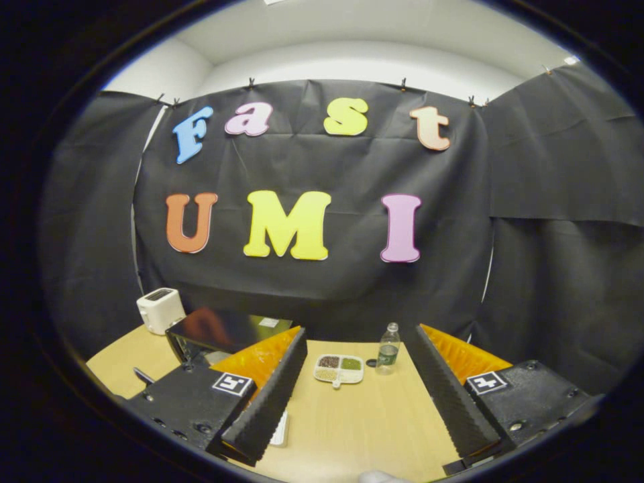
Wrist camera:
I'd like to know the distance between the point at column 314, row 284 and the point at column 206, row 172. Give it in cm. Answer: Somewhere around 73.1 cm.
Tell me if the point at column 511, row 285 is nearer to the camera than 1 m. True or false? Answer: true
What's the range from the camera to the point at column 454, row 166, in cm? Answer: Roughly 71.4 cm.
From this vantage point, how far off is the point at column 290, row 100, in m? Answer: Close to 0.774 m.
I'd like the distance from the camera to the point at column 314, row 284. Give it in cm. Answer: 79.7 cm or so.
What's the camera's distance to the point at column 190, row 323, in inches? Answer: 19.3 in from the camera.
